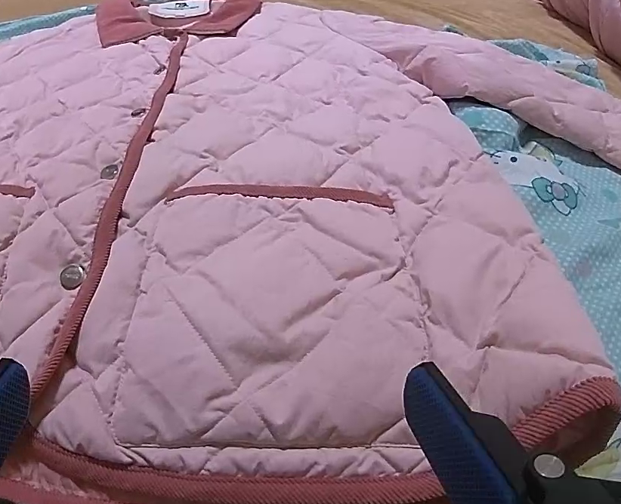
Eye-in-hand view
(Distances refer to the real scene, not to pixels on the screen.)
measured distance the spot at (x=365, y=287) to the spot at (x=163, y=441):
122mm
the spot at (x=472, y=65) to the spot at (x=442, y=152) straight line:
167mm
the spot at (x=128, y=244) / the spot at (x=481, y=186) distance:
231mm
